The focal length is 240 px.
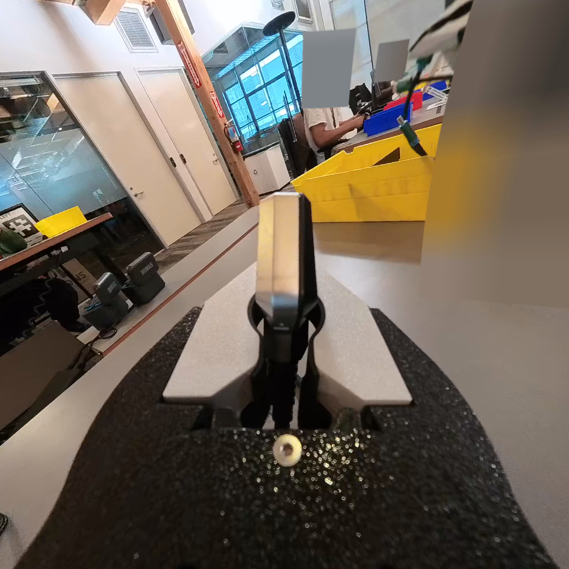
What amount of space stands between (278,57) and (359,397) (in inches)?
256.15

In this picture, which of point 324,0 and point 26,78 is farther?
point 324,0

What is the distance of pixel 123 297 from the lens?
545 mm

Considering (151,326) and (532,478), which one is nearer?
(532,478)

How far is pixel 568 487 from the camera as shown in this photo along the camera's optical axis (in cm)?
12.4

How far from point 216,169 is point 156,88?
147.3 centimetres

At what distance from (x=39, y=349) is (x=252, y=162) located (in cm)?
476.5

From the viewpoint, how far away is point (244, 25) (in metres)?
3.734

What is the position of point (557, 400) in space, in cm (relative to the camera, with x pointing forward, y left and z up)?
(15.3, -17.5, -7.4)

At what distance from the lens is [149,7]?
146.10 inches

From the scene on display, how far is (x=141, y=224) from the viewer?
3.812 m

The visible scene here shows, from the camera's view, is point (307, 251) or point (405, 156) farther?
point (405, 156)

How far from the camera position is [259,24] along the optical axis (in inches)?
156.27

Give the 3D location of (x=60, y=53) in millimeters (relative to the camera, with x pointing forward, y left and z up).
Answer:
(2931, 2756, 2840)

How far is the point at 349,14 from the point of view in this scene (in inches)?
190.18

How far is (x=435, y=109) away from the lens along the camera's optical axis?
1.546 meters

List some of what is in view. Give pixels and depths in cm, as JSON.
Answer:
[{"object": "yellow bin", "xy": [369, 191], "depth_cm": 41.2}, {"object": "person", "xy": [323, 129], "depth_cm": 188.1}, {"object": "HDMI switch", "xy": [278, 243], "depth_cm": 7.2}, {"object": "plug", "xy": [408, 134], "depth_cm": 33.2}, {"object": "grey table", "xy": [354, 277], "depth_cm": 33.8}]

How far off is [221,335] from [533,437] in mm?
196
